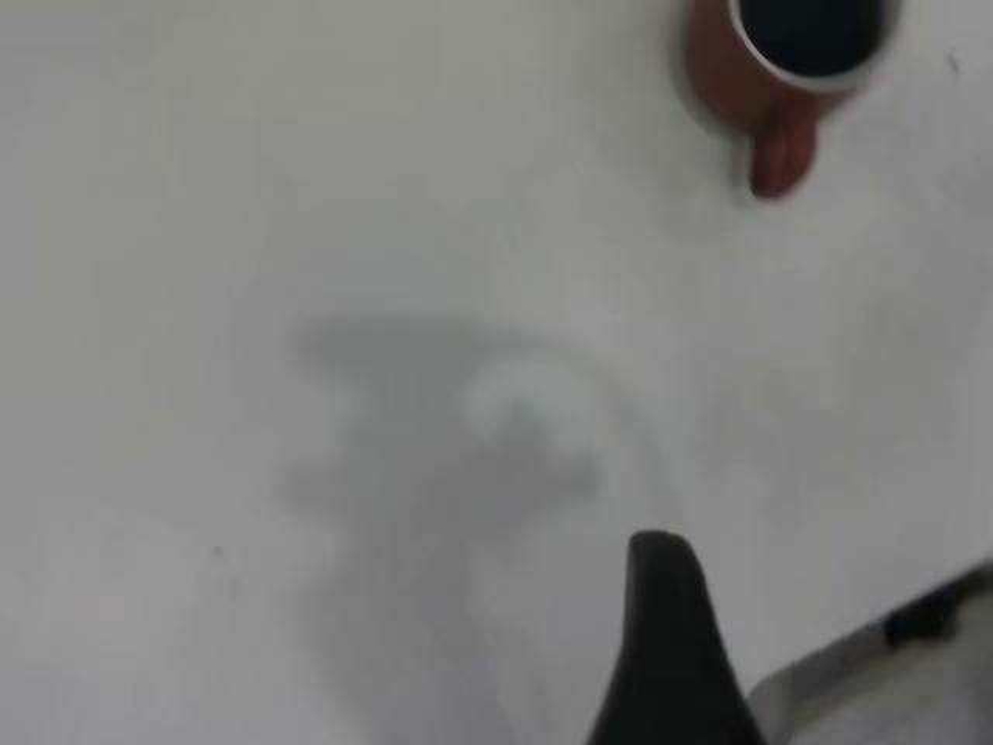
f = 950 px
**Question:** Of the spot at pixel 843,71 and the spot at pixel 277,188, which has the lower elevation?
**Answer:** The spot at pixel 277,188.

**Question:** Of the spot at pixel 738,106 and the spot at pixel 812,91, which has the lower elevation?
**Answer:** The spot at pixel 738,106.

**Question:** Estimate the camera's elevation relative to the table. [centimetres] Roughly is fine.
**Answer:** 53 centimeters.

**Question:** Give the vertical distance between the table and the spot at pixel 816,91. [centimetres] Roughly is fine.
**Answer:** 8 centimeters.

